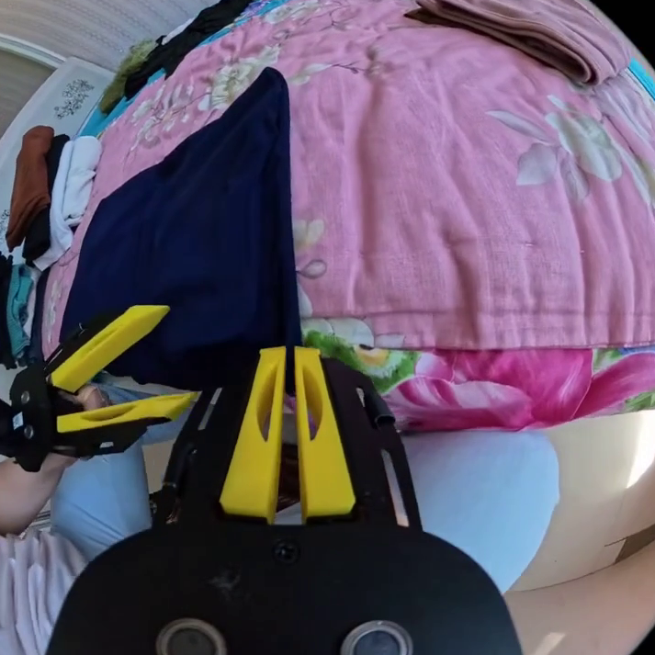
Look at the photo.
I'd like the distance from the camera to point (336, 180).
Depth: 17.6 cm.
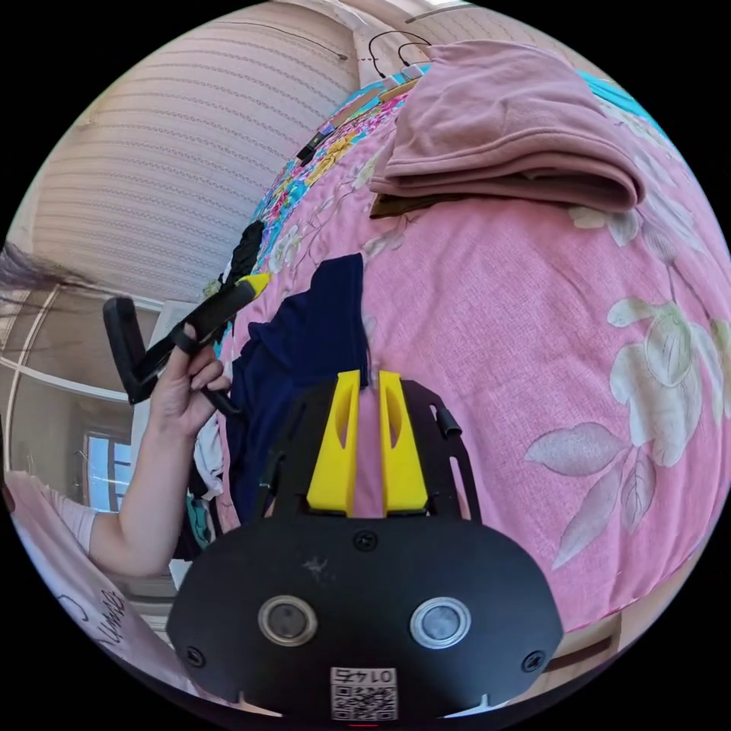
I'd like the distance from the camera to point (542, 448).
Depth: 8.6 cm.
